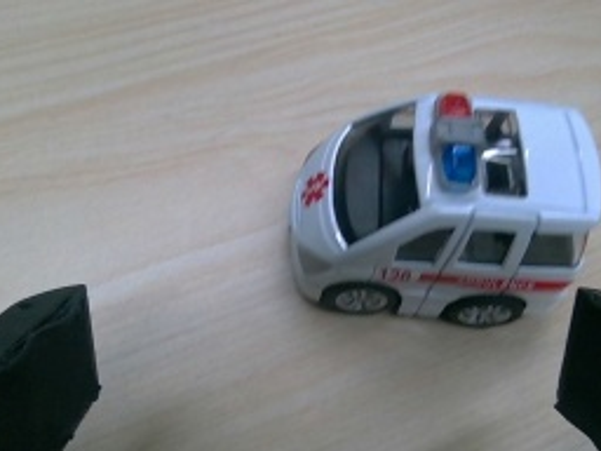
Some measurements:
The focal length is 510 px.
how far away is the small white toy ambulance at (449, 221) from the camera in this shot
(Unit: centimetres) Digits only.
9.2
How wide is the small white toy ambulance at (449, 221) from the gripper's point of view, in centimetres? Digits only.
5.9
